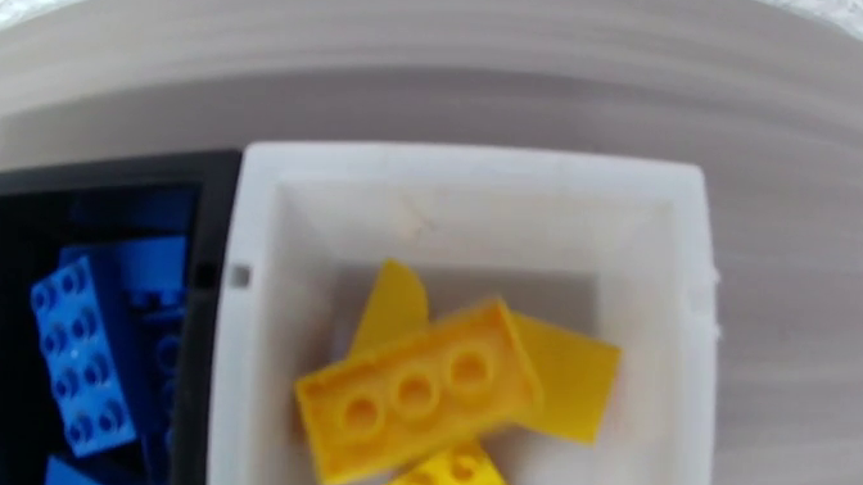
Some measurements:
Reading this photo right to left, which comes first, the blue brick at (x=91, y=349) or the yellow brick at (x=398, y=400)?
The yellow brick.
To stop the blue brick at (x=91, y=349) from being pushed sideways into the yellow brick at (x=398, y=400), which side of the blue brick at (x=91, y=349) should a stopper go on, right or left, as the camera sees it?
Right.
